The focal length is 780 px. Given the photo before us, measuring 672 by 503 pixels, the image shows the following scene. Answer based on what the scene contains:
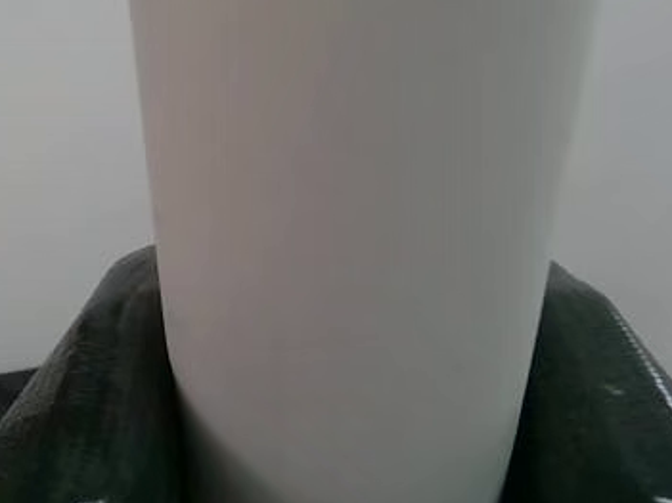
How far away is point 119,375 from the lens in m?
0.062

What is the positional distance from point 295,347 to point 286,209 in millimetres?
11

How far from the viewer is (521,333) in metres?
0.063

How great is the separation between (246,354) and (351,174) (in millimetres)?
16

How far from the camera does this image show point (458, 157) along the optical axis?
0.055m

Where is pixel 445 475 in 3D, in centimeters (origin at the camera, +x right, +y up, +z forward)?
(0.9, -1.8, 6.4)

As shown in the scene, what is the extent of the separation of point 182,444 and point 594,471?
3.4 cm

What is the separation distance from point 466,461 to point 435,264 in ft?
0.060

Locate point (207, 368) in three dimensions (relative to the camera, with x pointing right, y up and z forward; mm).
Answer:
(-10, -9, 62)

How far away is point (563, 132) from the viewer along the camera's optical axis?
60mm

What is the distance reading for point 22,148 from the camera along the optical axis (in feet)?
1.584

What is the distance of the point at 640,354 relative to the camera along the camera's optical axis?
67 millimetres

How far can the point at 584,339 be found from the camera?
0.223 ft

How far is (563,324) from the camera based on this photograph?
0.229 ft

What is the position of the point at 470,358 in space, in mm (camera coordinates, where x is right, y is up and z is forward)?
(10, -8, 60)

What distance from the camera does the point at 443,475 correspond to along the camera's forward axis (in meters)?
0.064
